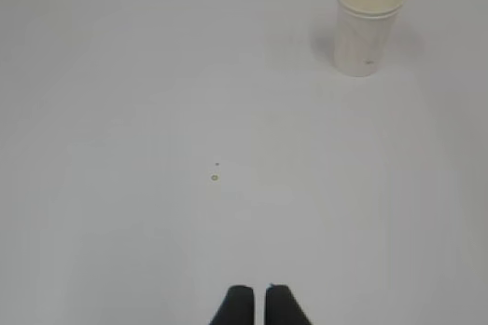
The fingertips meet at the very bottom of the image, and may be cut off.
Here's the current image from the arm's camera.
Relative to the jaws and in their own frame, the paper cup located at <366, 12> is 113 mm to the right, 83 mm up and 410 mm forward.
